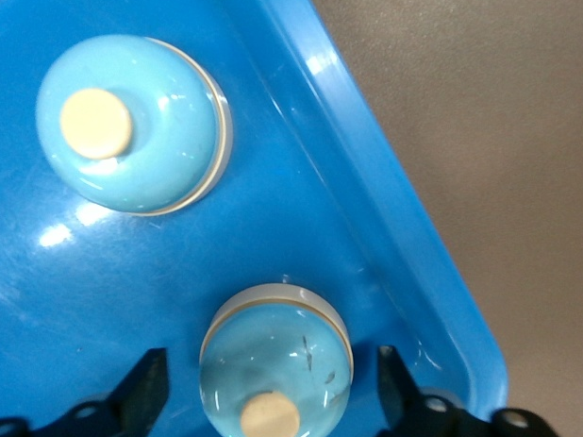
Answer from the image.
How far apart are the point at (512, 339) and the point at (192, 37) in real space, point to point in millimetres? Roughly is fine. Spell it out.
one hundred eighty-five millimetres
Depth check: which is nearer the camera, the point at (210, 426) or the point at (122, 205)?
the point at (122, 205)
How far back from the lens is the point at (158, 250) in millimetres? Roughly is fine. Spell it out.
one hundred fifty-five millimetres
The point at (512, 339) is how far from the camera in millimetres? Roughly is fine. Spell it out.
one hundred sixty-two millimetres
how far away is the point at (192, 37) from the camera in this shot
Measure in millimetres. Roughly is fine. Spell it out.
one hundred thirty-six millimetres
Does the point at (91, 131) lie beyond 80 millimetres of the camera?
yes
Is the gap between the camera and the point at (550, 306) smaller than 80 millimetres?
no
